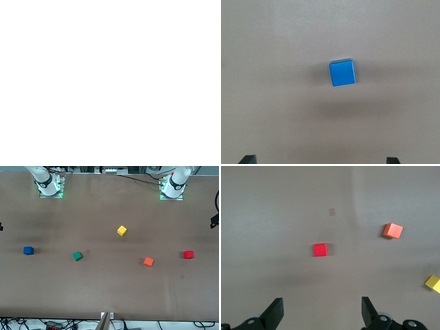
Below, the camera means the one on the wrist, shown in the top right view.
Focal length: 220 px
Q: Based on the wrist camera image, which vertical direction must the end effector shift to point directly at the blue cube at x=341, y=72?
up

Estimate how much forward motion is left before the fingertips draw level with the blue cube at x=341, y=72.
30.7 cm

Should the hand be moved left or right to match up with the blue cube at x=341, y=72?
right

